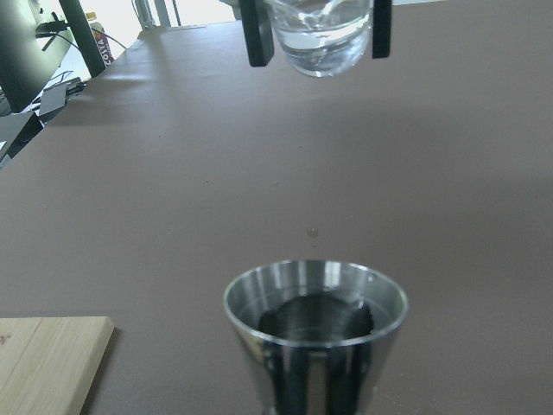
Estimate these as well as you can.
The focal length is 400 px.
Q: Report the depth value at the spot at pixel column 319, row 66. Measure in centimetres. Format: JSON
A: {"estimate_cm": 18.5}
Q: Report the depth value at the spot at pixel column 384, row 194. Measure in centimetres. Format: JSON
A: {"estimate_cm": 47.7}
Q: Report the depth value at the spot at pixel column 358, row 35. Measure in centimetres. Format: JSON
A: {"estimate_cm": 17.8}
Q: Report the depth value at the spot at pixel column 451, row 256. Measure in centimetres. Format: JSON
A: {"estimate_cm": 39.3}
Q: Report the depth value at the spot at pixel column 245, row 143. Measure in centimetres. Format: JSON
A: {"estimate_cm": 60.4}
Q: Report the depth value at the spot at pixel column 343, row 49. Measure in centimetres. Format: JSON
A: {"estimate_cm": 18.0}
